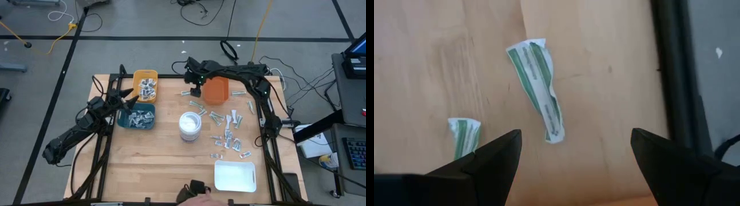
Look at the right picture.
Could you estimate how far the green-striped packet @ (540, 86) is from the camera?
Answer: 15.7 cm
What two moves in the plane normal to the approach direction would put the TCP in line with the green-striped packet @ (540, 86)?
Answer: left 2.6 cm / up 1.5 cm
